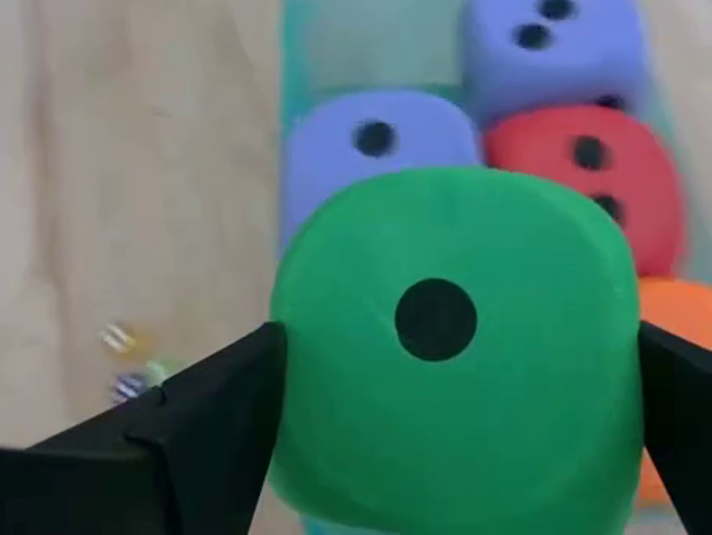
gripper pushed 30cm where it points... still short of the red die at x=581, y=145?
No
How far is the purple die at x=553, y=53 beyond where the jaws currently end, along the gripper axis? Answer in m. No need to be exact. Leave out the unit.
0.14
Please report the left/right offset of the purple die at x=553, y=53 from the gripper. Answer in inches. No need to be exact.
right: 2
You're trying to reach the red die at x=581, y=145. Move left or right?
right
